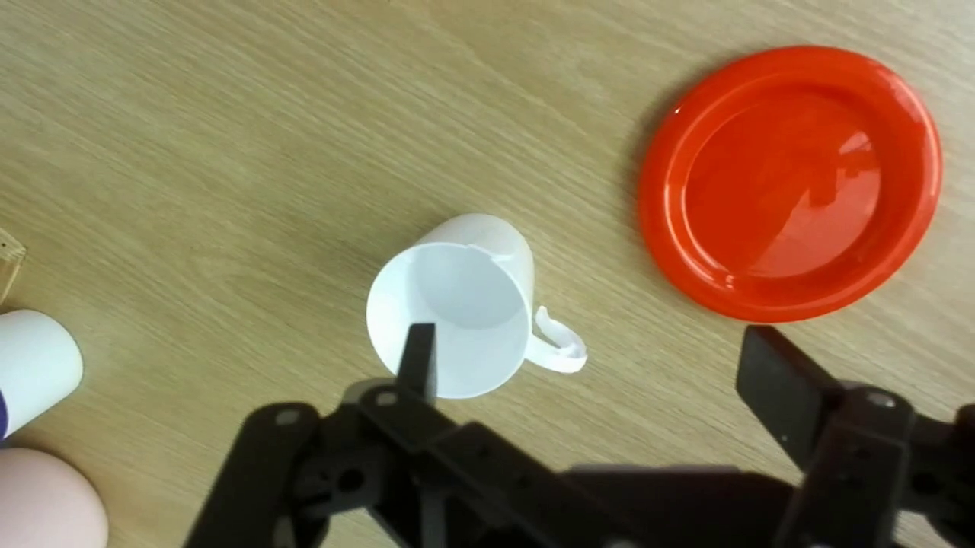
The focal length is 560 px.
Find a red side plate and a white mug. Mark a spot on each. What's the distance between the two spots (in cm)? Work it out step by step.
Red side plate: pixel (790, 177), depth ≈ 27.4 cm
White mug: pixel (455, 284), depth ≈ 31.8 cm
Gap across the image ≈ 17.5 cm
Depth gap = 31.8 − 27.4 = 4.4 cm
Distance = √(gap across the image² + depth gap²) = √(17.5² + 4.4²) = 18.0 cm
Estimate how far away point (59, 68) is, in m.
0.320
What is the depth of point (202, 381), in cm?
37.5
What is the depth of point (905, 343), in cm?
29.4
